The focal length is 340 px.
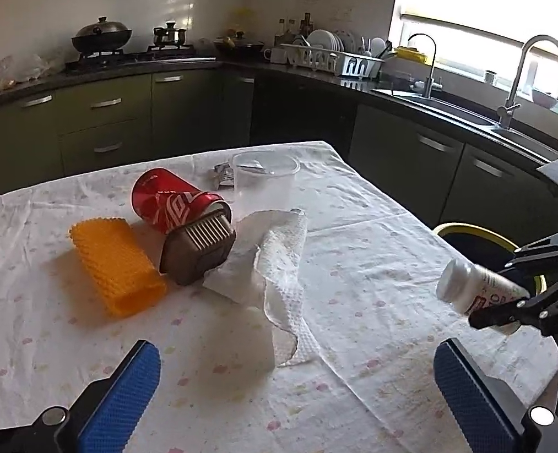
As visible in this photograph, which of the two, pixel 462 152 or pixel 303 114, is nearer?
pixel 462 152

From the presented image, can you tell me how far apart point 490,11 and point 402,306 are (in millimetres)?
1528

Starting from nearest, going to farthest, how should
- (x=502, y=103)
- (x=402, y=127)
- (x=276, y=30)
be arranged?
(x=402, y=127) < (x=502, y=103) < (x=276, y=30)

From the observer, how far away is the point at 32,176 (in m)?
1.239

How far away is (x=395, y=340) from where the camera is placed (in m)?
0.277

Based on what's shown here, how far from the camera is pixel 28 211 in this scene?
1.213 ft

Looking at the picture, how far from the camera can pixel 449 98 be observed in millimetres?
1302

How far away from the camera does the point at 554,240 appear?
0.247 meters

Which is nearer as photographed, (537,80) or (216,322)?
(216,322)

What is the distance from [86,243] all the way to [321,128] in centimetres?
107.5

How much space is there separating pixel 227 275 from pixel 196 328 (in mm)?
58

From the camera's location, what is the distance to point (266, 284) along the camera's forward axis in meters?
0.251

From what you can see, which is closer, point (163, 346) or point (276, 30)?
point (163, 346)

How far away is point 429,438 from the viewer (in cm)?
19.4

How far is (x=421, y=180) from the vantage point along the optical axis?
38.37 inches

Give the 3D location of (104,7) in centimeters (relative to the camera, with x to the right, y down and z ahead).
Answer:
(-99.7, -126.7, 145.1)

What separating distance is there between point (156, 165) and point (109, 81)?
3.767 ft

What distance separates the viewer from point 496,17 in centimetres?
105.8

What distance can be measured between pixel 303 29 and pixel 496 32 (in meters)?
1.062

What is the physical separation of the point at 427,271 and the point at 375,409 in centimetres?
20.4

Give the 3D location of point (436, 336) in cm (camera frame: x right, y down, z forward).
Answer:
(14.9, 10.2, 28.3)

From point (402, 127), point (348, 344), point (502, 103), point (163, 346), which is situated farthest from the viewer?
point (502, 103)

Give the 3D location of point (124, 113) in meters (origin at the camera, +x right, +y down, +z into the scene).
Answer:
(-0.723, -0.539, 1.417)
